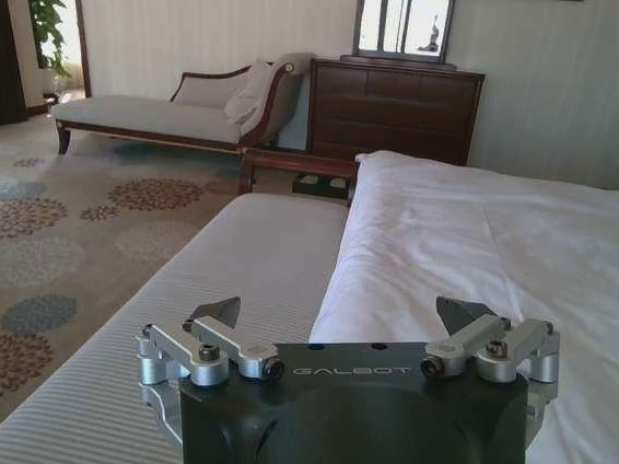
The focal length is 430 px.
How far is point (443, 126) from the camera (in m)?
2.97
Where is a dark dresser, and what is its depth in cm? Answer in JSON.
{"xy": [415, 111], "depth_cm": 297.0}
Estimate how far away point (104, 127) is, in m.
3.21
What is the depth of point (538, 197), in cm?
129.3
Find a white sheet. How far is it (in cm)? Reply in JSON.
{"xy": [568, 255], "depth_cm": 94.7}
